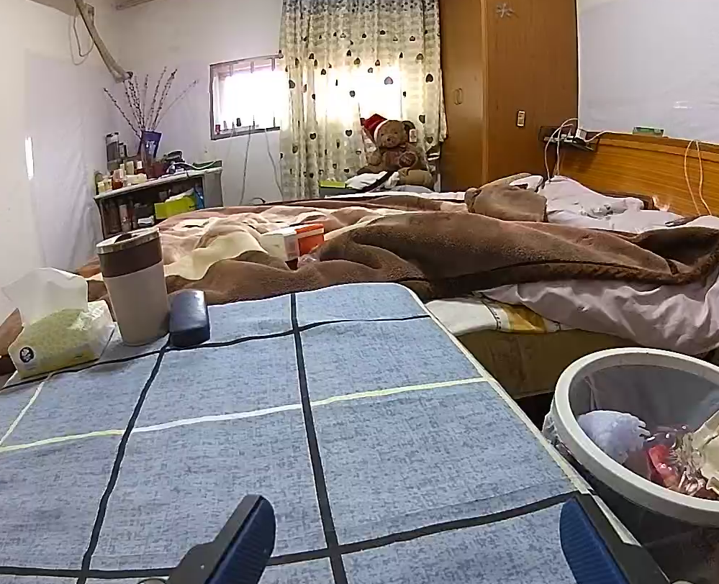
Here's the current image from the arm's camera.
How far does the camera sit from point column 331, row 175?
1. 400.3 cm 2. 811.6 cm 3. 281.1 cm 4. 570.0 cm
3. 281.1 cm

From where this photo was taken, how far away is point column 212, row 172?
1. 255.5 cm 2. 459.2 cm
1. 255.5 cm

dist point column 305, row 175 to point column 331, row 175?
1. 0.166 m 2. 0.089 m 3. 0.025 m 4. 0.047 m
1. 0.166 m

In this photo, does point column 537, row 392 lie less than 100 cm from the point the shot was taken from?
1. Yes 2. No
1. Yes

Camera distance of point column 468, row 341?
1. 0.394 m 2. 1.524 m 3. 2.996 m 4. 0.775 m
4. 0.775 m

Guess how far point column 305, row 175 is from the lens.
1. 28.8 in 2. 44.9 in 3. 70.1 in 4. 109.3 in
4. 109.3 in

